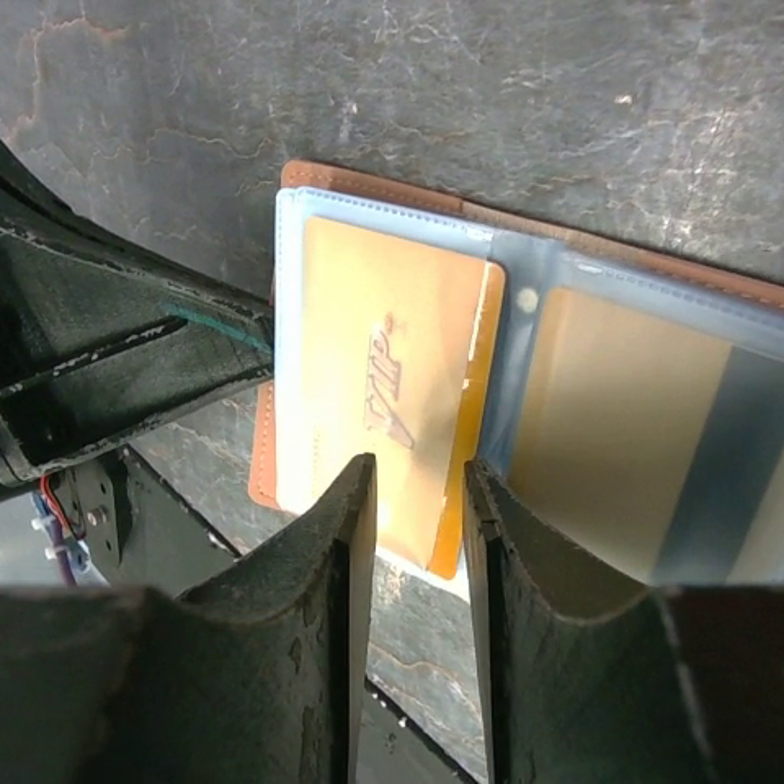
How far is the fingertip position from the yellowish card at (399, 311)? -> roughly 37 millimeters
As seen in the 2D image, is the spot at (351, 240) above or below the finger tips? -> above
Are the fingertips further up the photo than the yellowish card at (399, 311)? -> no
